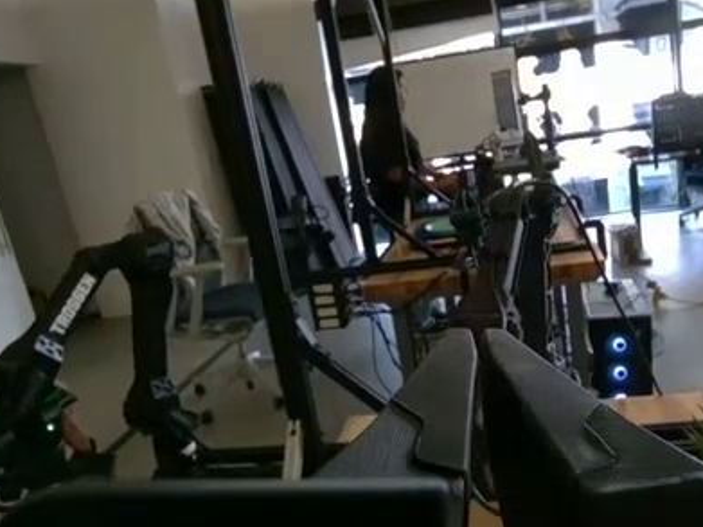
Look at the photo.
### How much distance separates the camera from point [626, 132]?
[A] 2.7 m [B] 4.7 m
[B]

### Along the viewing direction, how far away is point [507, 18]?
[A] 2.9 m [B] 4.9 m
[B]

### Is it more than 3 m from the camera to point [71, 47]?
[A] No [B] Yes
[B]

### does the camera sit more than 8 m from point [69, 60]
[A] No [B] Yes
[A]

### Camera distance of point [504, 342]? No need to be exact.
0.1 m

